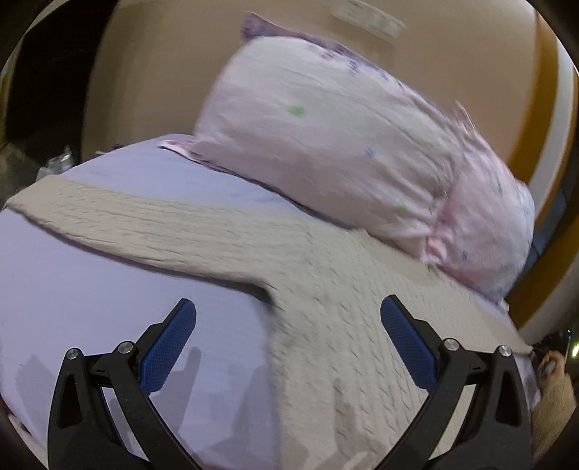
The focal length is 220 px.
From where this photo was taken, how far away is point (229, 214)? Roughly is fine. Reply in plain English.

Relative to the camera, point (229, 214) sits at a depth of 0.26 meters.

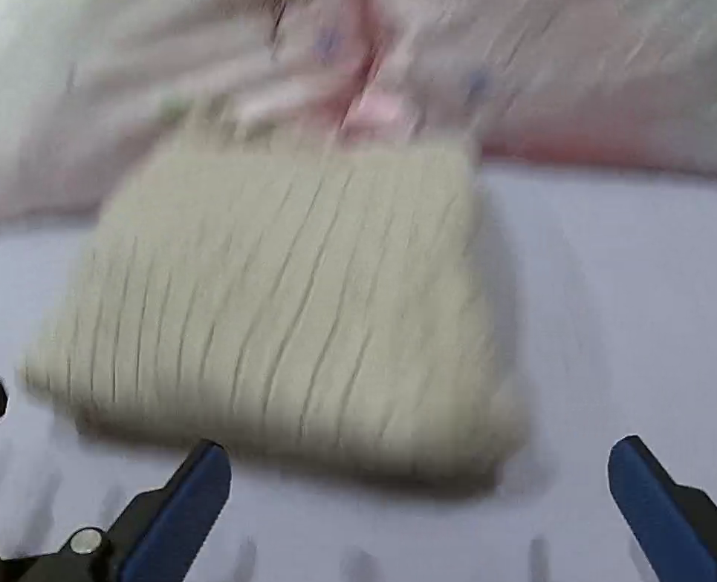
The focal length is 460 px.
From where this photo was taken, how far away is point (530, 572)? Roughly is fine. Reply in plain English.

Relative to the camera, point (530, 572) sits at a depth of 0.16 meters.

